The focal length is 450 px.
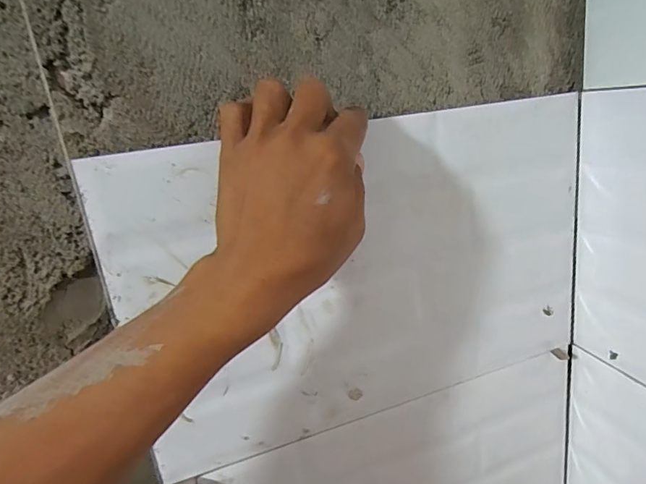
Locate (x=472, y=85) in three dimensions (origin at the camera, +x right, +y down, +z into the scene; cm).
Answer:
(12.7, -13.3, 37.1)

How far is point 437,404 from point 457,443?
0.055 m

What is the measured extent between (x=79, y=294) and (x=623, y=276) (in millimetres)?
435

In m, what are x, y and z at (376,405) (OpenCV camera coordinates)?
(0.048, 0.144, 0.394)

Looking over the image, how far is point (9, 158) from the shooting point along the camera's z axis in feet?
0.925

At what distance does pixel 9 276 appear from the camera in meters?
0.299

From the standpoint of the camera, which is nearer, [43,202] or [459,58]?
[43,202]

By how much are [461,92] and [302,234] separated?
225mm

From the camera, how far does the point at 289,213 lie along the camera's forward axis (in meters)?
0.234

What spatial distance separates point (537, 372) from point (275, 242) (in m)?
0.356

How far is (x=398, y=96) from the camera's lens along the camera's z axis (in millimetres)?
352

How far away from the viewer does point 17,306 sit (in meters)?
0.304

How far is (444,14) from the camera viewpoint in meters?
0.348

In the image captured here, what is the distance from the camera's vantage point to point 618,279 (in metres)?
0.385

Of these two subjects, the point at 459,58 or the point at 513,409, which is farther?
the point at 513,409

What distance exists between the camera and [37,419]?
18.3cm

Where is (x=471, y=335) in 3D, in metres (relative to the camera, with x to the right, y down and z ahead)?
(0.138, 0.087, 0.411)

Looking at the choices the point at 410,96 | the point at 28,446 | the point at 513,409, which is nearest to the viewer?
the point at 28,446

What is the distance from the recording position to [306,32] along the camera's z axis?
31.8 cm

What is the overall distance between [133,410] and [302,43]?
0.844ft

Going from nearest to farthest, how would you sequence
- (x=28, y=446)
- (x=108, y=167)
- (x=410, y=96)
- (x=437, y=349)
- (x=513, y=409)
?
1. (x=28, y=446)
2. (x=108, y=167)
3. (x=410, y=96)
4. (x=437, y=349)
5. (x=513, y=409)

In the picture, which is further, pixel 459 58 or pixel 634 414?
pixel 634 414

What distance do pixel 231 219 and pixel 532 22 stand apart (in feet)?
1.050
